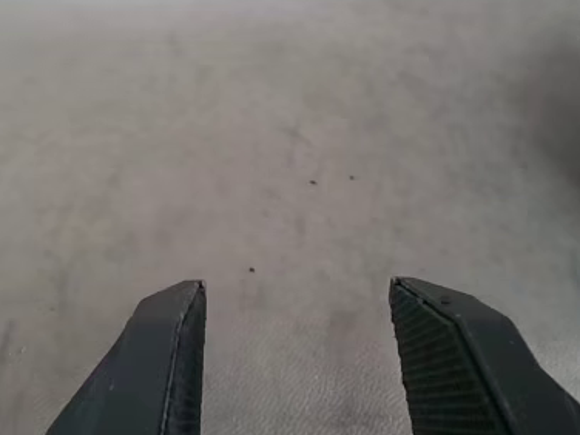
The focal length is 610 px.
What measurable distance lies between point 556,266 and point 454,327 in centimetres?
5.2

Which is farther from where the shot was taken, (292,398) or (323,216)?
(323,216)

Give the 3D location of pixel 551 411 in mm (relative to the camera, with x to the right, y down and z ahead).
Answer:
(29, 21, 69)

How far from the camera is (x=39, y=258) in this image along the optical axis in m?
0.112

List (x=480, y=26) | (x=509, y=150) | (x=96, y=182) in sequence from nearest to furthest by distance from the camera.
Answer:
(x=96, y=182)
(x=509, y=150)
(x=480, y=26)

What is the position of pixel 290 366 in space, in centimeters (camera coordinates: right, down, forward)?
(0.0, 2.6, 10.6)

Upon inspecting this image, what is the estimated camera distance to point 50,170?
0.410 ft

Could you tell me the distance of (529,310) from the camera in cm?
12.1

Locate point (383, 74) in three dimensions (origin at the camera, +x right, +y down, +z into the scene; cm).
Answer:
(2.3, -3.6, 15.8)

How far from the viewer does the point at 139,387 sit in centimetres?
7.2

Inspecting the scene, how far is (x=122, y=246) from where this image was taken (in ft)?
0.382

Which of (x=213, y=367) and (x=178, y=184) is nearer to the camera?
(x=213, y=367)

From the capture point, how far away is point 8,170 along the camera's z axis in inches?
4.86

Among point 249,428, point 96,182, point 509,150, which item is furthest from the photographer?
point 509,150

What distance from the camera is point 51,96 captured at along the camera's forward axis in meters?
0.138

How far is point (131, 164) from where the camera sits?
0.129 metres

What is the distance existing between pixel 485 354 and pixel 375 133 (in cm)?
7.6

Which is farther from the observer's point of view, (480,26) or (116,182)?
(480,26)

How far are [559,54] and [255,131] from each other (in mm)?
88

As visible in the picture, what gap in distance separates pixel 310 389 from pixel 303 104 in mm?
71

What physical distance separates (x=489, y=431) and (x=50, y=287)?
3.06 inches

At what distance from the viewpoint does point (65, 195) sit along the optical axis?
0.122m
